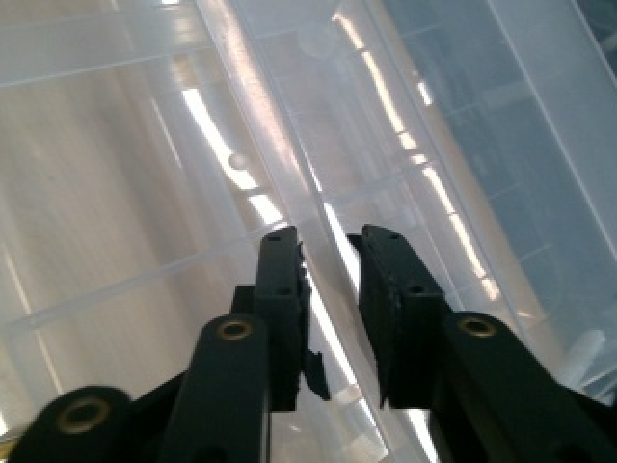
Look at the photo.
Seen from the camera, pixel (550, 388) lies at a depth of 2.3 in.
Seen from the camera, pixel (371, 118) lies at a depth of 13.3 in.
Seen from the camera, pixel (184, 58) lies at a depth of 11.6 in.
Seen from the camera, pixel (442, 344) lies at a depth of 2.8 in.
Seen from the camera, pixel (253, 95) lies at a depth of 12.1 in.
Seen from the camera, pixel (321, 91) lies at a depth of 12.9 in.
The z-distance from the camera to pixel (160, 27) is 11.6 in.
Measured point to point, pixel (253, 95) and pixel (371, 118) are 3.8 in apart.
